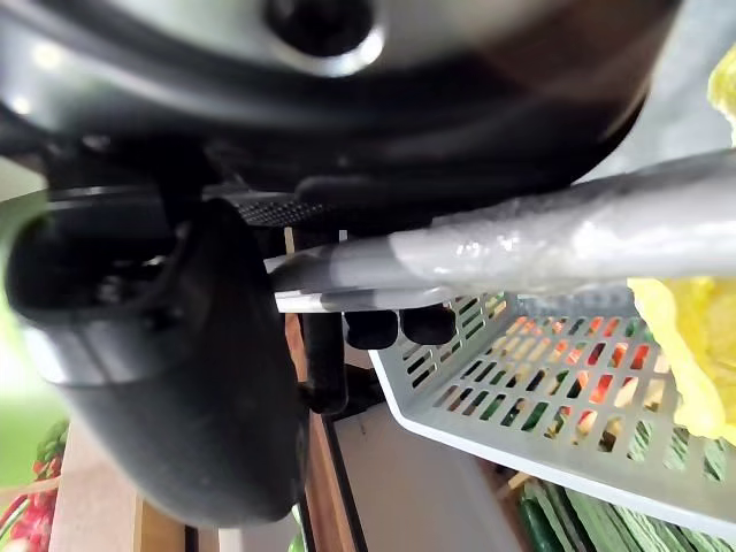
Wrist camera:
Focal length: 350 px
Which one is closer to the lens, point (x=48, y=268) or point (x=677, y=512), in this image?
point (x=48, y=268)
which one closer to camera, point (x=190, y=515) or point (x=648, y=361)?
point (x=190, y=515)
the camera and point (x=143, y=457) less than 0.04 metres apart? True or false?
false
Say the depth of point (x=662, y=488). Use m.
roughly 0.176 metres
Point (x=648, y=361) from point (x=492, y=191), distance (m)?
roughly 0.267 metres
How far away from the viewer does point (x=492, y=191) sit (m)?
roughly 0.060 metres
